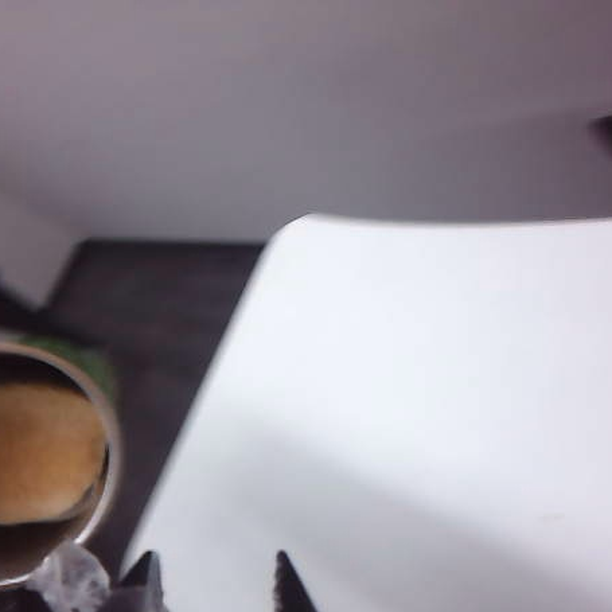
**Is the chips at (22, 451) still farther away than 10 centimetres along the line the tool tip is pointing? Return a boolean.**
False

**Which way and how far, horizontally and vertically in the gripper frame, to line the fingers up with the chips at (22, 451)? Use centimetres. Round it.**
Left: 7 centimetres, then down: 5 centimetres

